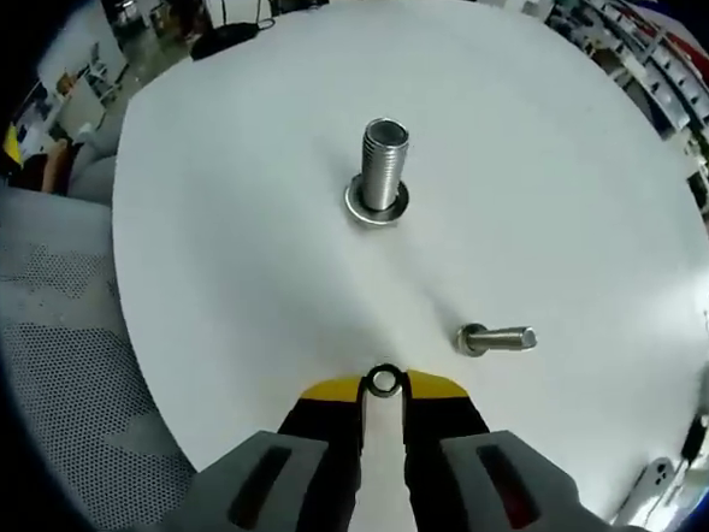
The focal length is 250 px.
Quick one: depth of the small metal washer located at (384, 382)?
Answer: 12.8 cm.
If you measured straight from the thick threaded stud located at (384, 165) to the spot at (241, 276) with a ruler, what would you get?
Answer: 10.7 cm.
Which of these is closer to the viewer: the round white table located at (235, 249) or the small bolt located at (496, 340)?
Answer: The small bolt.
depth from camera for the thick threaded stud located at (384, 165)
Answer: 10.4 cm.
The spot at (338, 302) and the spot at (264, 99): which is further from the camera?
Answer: The spot at (264, 99).
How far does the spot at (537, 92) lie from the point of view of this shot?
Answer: 21.1 cm.
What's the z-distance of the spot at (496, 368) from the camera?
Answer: 13.0 cm.
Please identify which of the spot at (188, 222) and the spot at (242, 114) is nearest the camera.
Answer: The spot at (188, 222).
